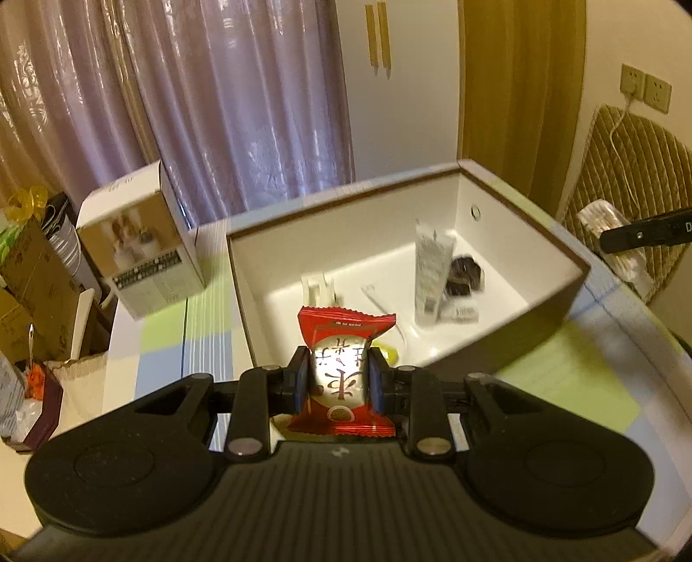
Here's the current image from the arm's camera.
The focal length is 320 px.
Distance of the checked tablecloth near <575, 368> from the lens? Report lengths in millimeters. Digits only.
306
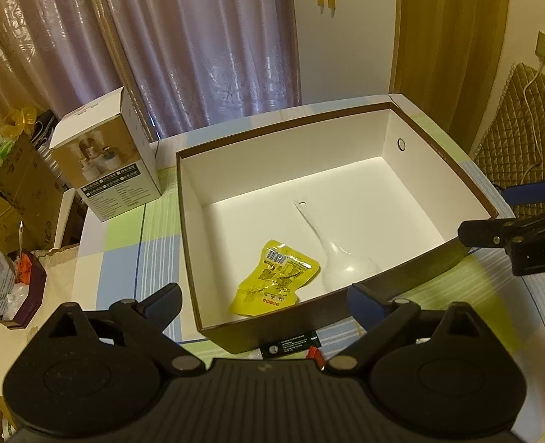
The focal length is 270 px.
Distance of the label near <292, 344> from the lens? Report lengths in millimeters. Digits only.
285
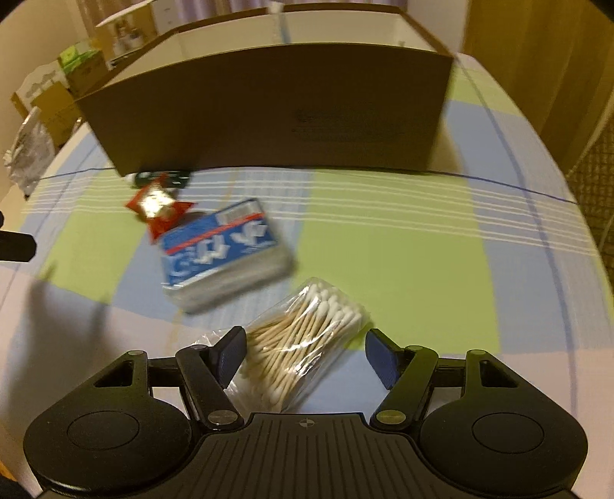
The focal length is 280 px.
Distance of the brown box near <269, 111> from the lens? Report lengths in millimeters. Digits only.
204
